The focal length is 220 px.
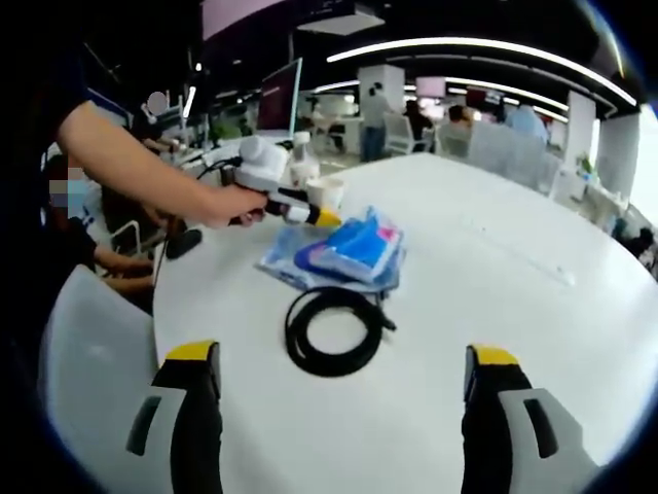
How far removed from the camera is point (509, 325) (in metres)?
0.205

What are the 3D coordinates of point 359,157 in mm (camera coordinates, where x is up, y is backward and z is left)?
(1684, -3739, -379)

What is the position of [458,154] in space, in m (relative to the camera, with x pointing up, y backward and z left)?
(0.973, -1.839, -1.223)

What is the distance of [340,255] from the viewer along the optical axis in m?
0.268

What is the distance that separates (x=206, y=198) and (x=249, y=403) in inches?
9.94

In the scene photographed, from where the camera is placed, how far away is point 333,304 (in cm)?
25.3

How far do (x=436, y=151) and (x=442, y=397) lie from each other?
336.0cm

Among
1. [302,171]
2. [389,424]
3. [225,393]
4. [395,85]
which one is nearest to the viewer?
[389,424]

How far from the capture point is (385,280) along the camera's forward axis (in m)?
0.267

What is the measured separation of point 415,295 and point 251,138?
306 millimetres

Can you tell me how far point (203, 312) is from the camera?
0.258 m

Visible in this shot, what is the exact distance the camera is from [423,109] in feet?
9.137

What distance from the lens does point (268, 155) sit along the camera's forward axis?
27.1cm

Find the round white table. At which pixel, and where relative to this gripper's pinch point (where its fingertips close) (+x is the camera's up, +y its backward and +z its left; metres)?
[494,268], offset (0.025, -0.165, -0.245)

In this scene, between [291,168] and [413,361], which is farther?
[291,168]

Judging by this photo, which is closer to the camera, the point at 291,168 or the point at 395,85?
the point at 291,168

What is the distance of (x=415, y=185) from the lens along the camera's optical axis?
0.585 metres

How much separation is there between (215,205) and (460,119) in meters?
2.346
